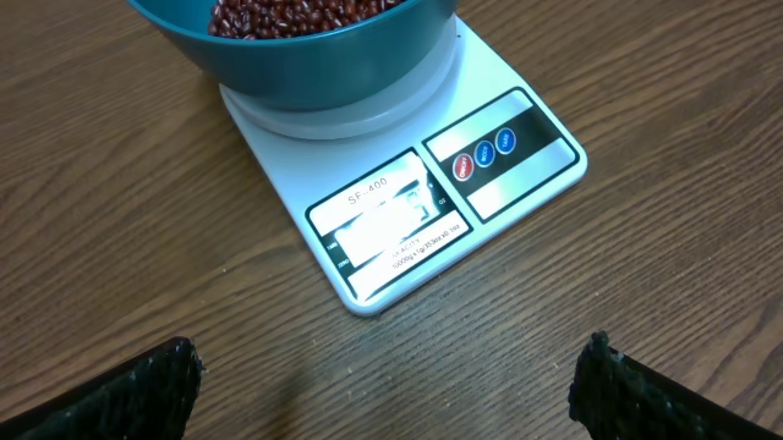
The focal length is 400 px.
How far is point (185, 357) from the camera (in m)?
0.090
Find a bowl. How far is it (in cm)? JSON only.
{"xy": [313, 72], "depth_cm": 15.9}
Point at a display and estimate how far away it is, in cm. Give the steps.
Location: (387, 221)
Endpoints: (331, 258), (439, 187)
Apparent size = √((439 − 331)² + (258 − 187)²) = 129 px
Real size ≈ 6.7 cm
Distance from the camera = focal length × real size ÷ apparent size = 400 × 6.7 ÷ 129 = 20.8 cm
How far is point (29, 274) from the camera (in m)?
0.222
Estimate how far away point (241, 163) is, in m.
0.243
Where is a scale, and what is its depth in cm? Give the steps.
Location: (409, 171)
Endpoints: (286, 207), (512, 70)
Apparent size = √((512 − 286)² + (207 − 70)²) = 264 px
Real size ≈ 15.0 cm
Distance from the camera = focal length × real size ÷ apparent size = 400 × 15.0 ÷ 264 = 22.7 cm
